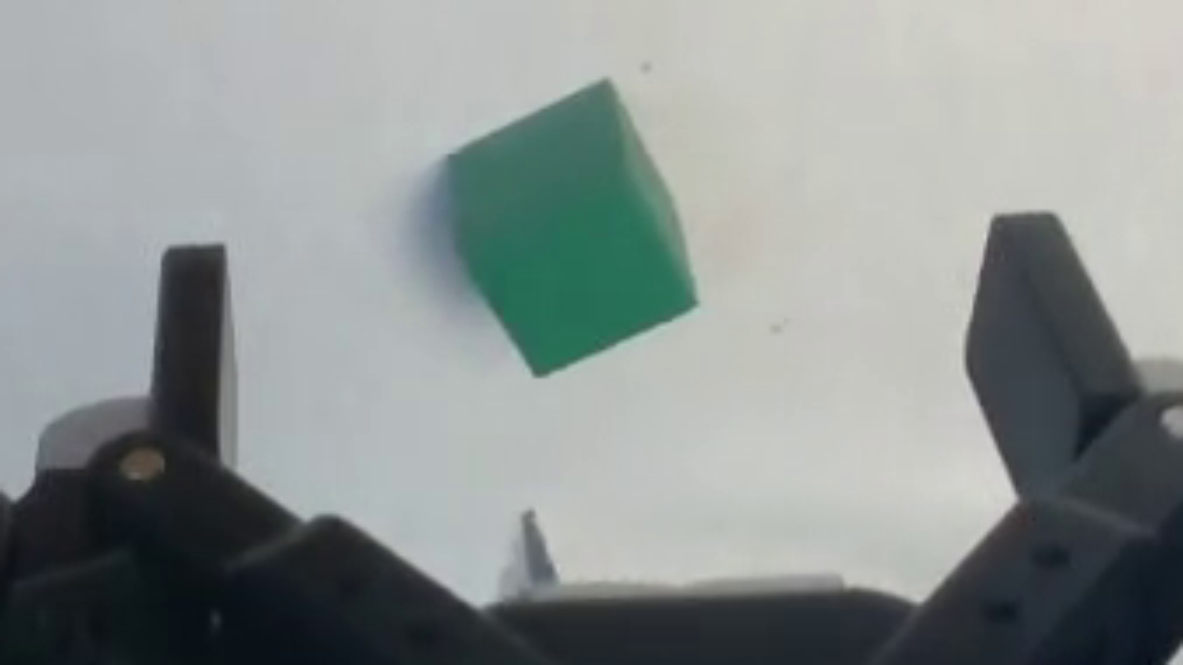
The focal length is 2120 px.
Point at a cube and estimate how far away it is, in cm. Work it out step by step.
Position in the image: (565, 222)
Opposite edges: (517, 124), (620, 342)
Span in the image = sqrt((620 - 517)^2 + (342 - 124)^2) = 241 px
True span: about 6.7 cm
Depth = focal length * true span / span in the image = 2120 * 6.7 / 241 = 58.9 cm
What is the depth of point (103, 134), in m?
0.59
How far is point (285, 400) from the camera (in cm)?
65.9
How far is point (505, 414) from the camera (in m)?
0.67
